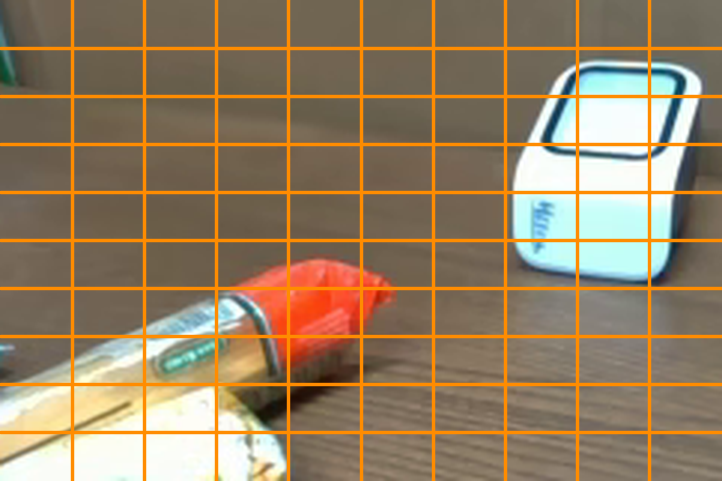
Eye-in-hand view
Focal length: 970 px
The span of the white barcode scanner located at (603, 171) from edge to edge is 0.09 metres.
